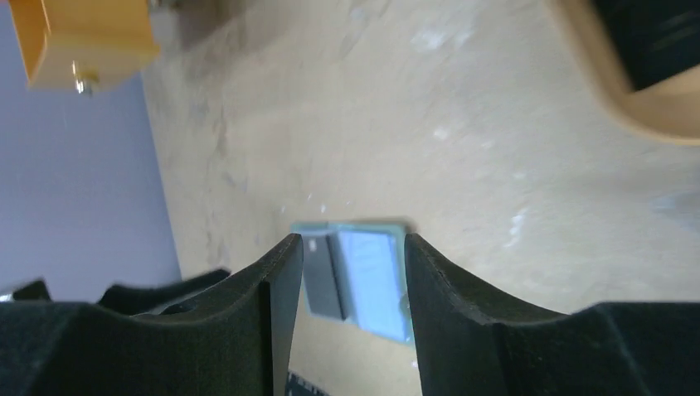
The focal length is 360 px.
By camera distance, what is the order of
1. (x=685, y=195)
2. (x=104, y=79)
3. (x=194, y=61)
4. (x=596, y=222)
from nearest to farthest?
(x=685, y=195) → (x=596, y=222) → (x=104, y=79) → (x=194, y=61)

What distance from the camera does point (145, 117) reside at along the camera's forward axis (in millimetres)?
724

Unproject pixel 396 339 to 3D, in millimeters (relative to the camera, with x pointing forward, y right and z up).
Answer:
(301, 40, -119)

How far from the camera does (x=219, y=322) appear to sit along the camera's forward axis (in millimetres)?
60

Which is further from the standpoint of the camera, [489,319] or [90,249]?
[90,249]

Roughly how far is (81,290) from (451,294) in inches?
31.12

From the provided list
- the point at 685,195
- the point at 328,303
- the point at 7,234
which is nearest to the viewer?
the point at 685,195

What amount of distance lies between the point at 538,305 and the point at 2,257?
30.43 inches

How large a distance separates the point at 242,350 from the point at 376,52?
0.820ft

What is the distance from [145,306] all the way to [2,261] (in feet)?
1.414

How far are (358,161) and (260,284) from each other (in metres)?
0.226

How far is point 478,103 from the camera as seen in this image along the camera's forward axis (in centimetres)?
22.4

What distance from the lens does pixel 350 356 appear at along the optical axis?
37.2 cm

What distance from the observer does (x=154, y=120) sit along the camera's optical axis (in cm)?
65.1

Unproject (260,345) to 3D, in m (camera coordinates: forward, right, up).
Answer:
(0.082, -0.021, -0.034)

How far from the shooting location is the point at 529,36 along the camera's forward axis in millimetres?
197

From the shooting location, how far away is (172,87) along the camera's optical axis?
0.563 meters

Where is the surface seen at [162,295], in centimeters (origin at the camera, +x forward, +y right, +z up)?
(36.5, -19.1, -9.9)

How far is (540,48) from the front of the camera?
0.635ft

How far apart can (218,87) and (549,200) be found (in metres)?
0.404

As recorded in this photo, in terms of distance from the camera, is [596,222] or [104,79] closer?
[596,222]

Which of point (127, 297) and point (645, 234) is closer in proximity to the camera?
point (645, 234)

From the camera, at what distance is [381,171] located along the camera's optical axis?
0.292 metres
